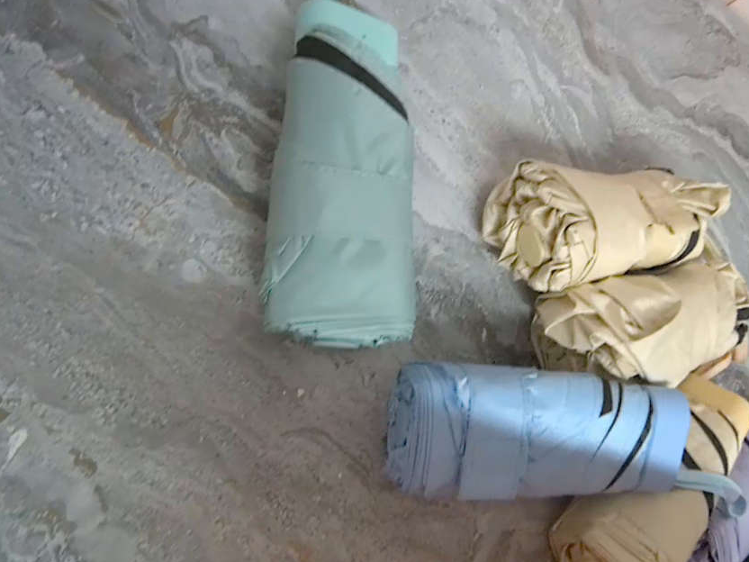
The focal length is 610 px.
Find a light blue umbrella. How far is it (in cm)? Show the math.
Pixel: (337, 258)
Edge pixels: (282, 128), (409, 126)
Size in pixels = sqrt((409 - 282)^2 + (128 - 126)^2) = 127 px
Physical size ≈ 5.9 cm
Distance from the camera = focal length * physical size / size in pixels = 610 * 5.9 / 127 = 28.3 cm
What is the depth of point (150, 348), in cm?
25.0
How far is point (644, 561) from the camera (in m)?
0.305
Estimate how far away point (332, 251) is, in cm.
25.9
